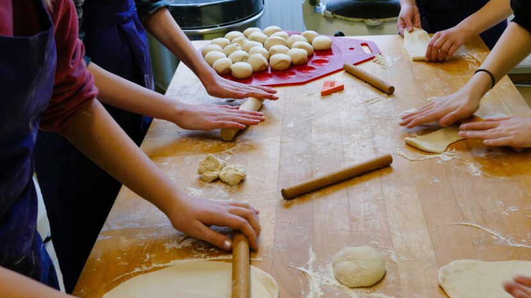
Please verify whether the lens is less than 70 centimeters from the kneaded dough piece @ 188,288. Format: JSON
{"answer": false}

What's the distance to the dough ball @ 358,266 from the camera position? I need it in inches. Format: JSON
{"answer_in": 47.8}

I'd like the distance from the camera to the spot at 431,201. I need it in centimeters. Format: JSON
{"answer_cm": 139.1}

